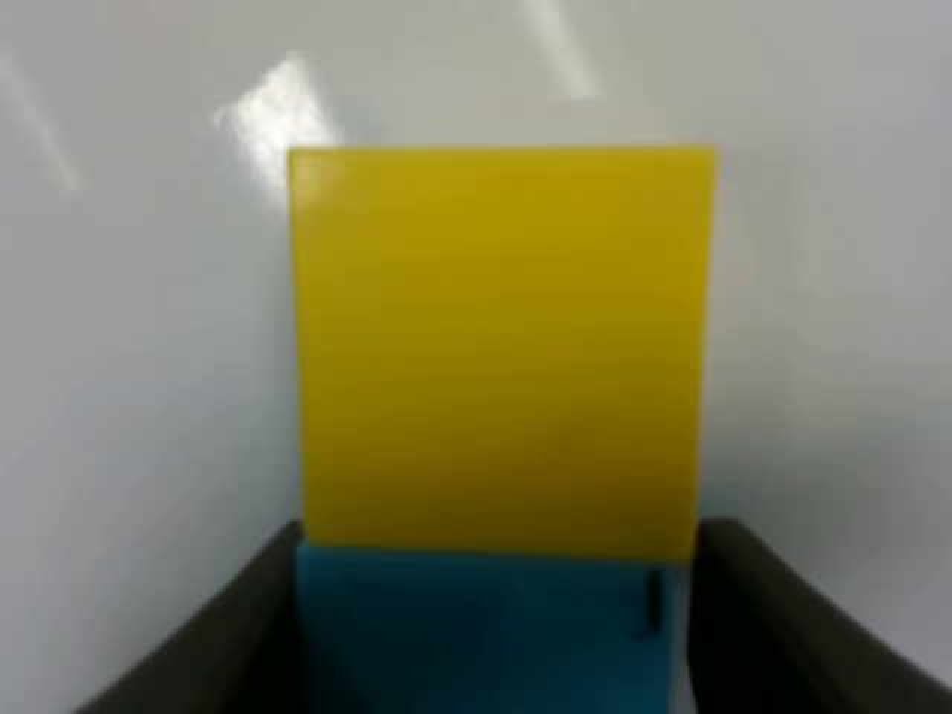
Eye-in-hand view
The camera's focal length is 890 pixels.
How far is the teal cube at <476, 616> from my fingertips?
21 millimetres

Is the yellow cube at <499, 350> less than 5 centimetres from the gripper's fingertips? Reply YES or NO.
YES

